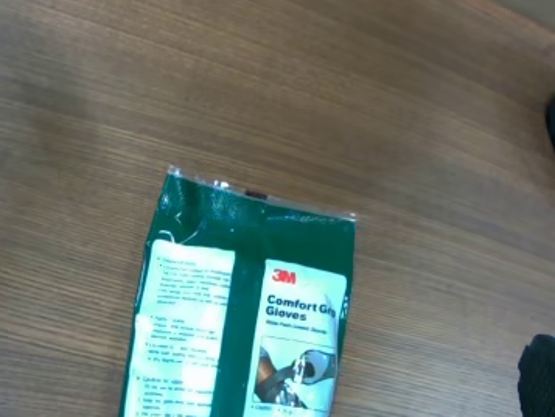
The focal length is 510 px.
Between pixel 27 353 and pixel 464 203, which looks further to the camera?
pixel 464 203

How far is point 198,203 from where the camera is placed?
1.056 feet

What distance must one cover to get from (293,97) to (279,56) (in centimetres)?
3.3

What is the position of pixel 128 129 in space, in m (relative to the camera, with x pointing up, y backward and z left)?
(0.051, -0.321, 0.097)

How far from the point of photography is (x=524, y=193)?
1.427 ft

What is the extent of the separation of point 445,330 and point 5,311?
29.2cm

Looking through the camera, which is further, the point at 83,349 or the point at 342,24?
the point at 342,24

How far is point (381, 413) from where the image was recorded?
0.343m

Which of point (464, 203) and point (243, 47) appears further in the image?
point (464, 203)

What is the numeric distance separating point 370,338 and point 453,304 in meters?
0.076

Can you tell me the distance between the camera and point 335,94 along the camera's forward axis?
0.387 m

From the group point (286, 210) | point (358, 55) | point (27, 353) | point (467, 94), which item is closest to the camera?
point (27, 353)

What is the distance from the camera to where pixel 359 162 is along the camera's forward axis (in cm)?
38.1

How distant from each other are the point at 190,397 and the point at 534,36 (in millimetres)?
447

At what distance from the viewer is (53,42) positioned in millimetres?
316

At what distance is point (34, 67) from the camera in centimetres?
30.8

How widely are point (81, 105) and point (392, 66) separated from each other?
0.246m

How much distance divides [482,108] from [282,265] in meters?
0.242

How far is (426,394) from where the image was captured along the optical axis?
35.9 cm

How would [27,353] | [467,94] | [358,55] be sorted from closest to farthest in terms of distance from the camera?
[27,353] < [358,55] < [467,94]

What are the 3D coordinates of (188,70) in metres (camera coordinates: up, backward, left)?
(0.096, -0.346, 0.062)

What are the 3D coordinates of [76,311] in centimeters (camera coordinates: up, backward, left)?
(-5.9, -28.7, 11.5)

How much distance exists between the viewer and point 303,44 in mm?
387
